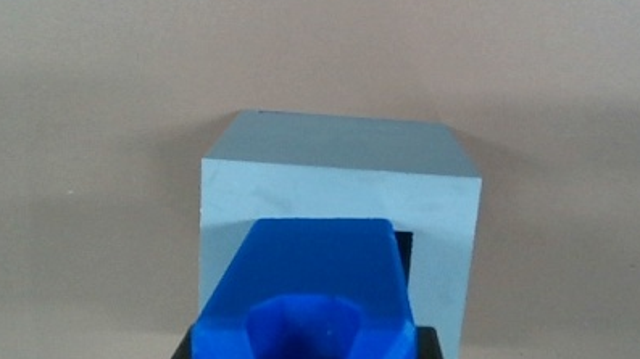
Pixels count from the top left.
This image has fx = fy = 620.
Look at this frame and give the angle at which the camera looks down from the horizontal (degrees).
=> 72
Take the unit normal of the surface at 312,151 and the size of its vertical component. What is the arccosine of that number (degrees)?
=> 90
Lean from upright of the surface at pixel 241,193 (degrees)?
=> 89
